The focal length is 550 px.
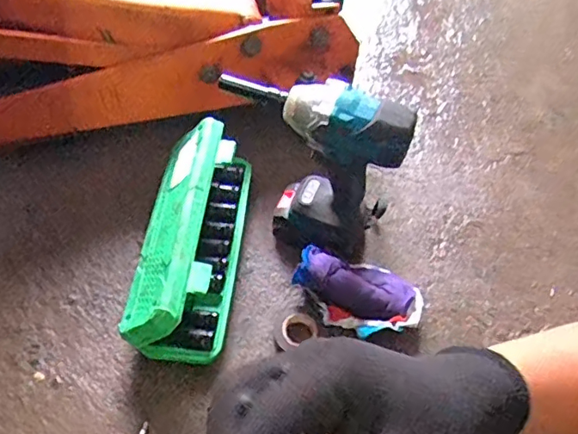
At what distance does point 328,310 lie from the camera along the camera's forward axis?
64.0 centimetres

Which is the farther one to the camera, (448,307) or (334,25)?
(334,25)

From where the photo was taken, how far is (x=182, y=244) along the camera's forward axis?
0.57 m

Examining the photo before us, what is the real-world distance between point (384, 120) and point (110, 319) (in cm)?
38.5

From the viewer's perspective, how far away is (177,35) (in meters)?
0.70

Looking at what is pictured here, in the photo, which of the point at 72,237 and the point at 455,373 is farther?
the point at 72,237

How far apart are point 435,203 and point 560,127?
279 mm

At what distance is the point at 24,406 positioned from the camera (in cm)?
58.0

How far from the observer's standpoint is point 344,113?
523mm

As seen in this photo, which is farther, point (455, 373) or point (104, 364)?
point (104, 364)

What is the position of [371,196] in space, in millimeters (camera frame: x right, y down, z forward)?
(115, -28, 766)

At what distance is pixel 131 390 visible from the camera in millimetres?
591

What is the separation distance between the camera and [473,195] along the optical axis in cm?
77.0

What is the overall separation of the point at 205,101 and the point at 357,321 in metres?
0.37

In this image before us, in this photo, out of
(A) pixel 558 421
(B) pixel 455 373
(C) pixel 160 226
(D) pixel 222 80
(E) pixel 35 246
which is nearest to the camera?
(B) pixel 455 373

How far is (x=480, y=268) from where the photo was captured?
0.70 m

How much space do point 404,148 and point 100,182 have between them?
44.7 centimetres

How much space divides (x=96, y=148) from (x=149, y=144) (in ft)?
0.25

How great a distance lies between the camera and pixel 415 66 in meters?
0.92

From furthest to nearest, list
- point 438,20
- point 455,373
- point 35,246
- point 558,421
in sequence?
point 438,20 → point 35,246 → point 558,421 → point 455,373

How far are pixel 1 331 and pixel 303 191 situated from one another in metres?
0.38

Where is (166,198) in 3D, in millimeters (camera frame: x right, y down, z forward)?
(-147, -22, 655)

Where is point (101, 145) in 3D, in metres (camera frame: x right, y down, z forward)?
(-0.271, -0.104, 0.790)
